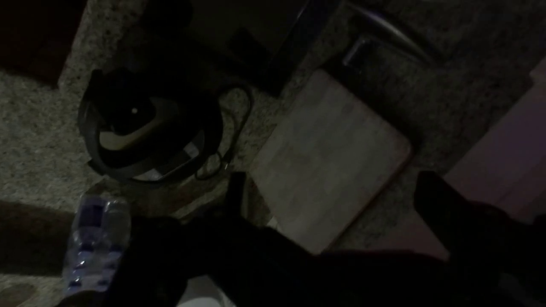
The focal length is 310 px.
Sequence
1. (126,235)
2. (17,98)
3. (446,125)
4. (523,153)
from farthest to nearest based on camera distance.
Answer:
(126,235), (17,98), (446,125), (523,153)

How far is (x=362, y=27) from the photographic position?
2.594 ft

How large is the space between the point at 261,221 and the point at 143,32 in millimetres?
604

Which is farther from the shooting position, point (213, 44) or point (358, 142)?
point (213, 44)

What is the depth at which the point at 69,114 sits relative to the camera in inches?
28.43

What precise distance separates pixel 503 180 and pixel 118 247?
0.822 metres

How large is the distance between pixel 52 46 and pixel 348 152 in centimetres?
81.5

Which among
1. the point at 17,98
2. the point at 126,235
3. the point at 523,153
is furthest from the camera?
the point at 126,235

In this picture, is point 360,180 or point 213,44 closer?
point 360,180

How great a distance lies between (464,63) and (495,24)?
3.29 inches

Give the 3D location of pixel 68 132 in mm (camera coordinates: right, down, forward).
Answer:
(-492, -51, 745)

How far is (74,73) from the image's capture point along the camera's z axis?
67.7cm

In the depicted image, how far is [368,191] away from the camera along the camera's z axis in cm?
65.2

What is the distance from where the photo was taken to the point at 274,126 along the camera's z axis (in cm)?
92.9

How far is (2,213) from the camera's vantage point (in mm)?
806

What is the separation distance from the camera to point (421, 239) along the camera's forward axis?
287 millimetres

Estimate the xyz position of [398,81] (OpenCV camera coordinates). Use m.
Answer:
(0.284, -0.168, 0.720)

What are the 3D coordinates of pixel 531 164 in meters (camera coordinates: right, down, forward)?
(0.194, 0.008, 0.237)

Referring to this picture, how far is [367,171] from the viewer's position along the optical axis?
0.665 metres

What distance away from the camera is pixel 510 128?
0.255 meters

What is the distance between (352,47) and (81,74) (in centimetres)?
63.3

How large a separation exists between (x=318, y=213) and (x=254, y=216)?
31.8cm

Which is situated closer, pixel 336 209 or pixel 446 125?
pixel 446 125
